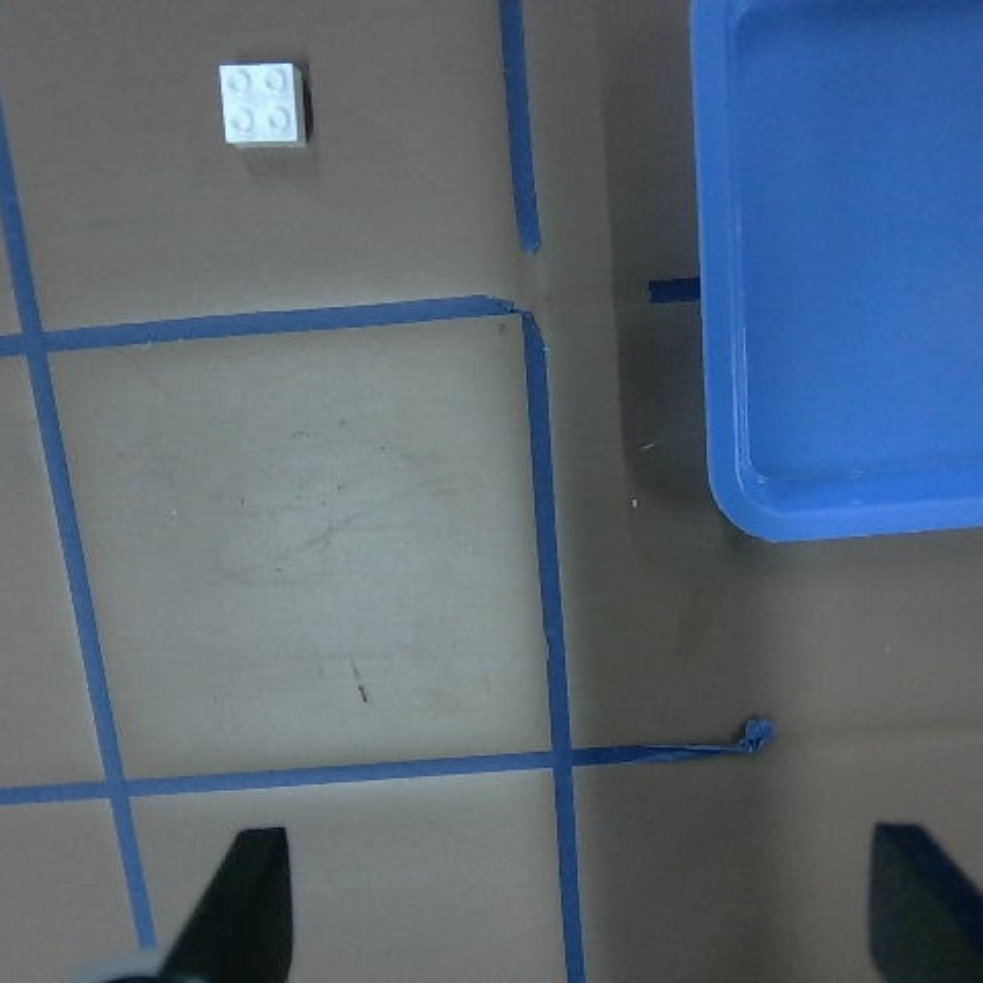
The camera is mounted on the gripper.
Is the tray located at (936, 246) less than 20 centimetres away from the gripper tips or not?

nope

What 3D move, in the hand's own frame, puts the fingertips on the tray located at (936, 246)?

18.5 centimetres to the right / 14.1 centimetres up / 30.4 centimetres forward

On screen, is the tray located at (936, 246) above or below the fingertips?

above

